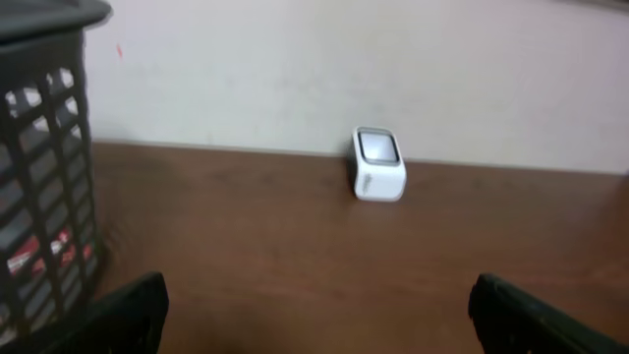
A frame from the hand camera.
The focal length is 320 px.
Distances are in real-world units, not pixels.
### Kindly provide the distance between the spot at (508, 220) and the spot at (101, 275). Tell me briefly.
That's roughly 0.639m.

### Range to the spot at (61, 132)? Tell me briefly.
Looks like 0.221m.

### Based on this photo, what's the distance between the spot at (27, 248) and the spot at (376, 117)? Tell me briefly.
I get 0.571m.

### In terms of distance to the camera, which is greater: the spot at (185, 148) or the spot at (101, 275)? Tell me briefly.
The spot at (185, 148) lies farther out.

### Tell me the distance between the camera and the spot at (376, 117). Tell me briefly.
Maybe 0.655m.

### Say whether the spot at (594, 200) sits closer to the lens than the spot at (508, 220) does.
No.

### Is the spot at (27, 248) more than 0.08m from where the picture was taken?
Yes.

